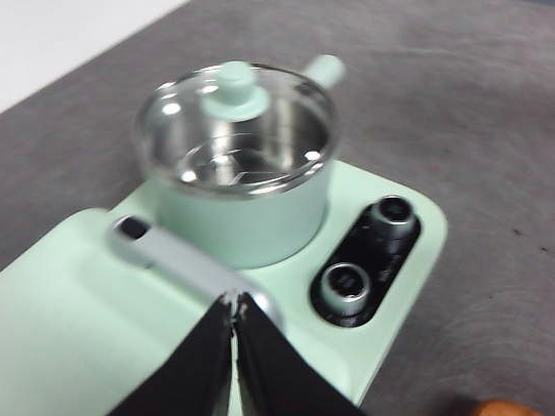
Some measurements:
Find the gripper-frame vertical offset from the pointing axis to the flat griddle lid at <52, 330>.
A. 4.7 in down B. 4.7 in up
A
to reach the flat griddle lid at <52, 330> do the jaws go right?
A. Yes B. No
B
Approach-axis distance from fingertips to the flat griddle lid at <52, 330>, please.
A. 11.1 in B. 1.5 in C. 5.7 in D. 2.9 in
C
